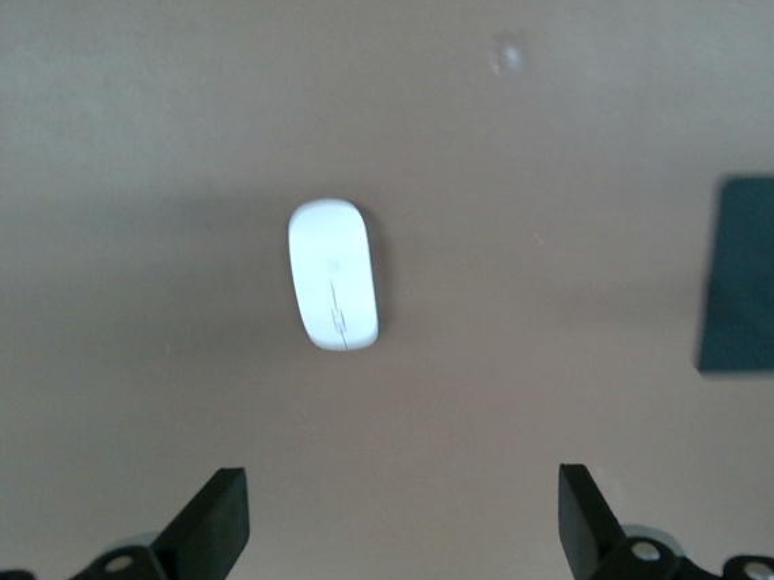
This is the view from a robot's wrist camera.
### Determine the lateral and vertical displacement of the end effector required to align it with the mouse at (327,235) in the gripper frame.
Move the gripper 71 mm to the left and 72 mm up.

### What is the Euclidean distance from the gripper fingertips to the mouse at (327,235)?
Around 249 mm, I'd say.

